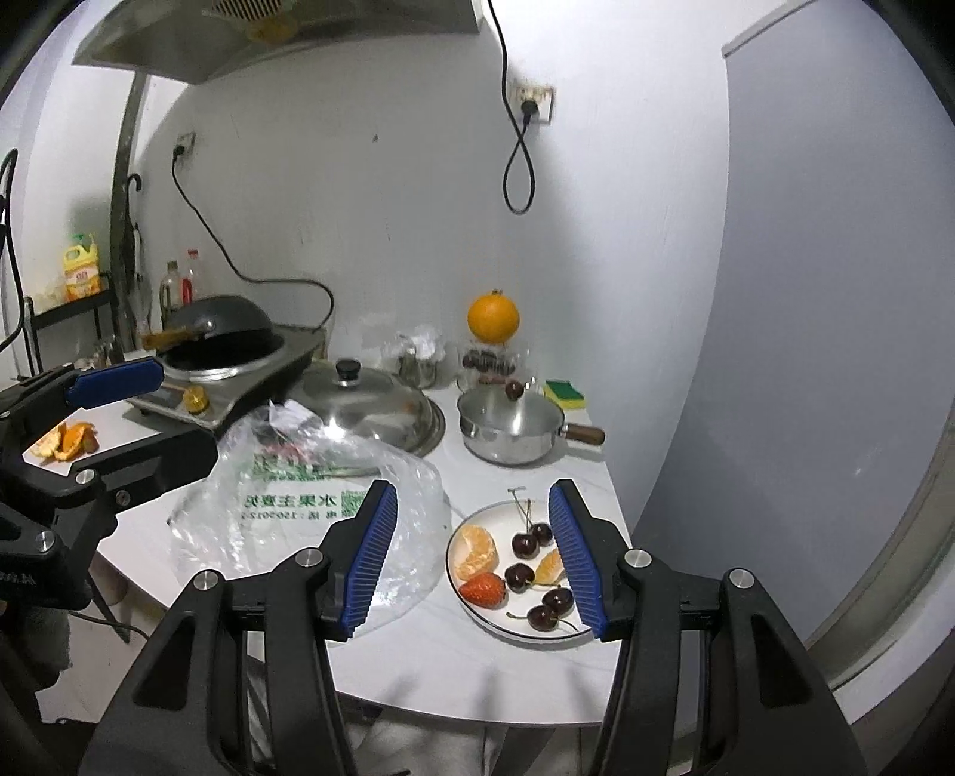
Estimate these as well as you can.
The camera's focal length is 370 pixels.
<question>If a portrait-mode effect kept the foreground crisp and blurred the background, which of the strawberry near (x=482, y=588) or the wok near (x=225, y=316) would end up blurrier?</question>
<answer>the wok</answer>
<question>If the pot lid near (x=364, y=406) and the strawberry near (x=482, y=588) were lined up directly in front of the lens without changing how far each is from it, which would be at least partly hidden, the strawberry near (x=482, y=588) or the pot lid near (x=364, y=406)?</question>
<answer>the pot lid</answer>
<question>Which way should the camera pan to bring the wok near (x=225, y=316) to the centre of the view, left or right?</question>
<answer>left</answer>
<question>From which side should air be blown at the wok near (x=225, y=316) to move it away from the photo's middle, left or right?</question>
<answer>right</answer>
